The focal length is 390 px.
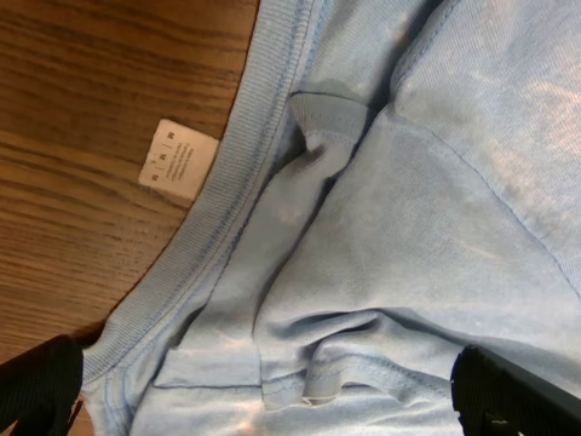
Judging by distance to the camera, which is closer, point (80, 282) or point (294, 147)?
point (294, 147)

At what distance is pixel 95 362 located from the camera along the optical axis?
0.178 metres

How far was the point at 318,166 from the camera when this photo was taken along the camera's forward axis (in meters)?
0.134

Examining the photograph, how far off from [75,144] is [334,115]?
9.3 centimetres

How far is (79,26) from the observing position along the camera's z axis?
0.121 meters

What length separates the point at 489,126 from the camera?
0.138 m

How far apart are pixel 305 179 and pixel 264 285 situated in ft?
0.177

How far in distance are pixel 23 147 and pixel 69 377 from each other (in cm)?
9.2

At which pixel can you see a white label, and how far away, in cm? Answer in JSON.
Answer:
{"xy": [178, 154], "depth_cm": 14.4}

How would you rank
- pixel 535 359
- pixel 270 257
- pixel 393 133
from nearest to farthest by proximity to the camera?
pixel 393 133 < pixel 270 257 < pixel 535 359

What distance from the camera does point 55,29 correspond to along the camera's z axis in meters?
0.121

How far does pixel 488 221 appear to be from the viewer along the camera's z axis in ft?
0.490

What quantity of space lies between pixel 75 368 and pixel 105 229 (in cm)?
7.5

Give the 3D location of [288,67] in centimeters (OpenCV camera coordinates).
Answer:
(-0.1, -5.1, 13.2)

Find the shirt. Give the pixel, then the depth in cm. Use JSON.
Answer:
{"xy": [426, 182], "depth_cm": 14.1}

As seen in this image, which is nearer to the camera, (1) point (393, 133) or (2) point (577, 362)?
(1) point (393, 133)

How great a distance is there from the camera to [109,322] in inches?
6.80

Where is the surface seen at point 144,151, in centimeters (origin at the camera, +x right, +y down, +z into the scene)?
(-5.4, -2.4, 14.3)

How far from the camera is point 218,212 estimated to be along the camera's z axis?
0.507 feet
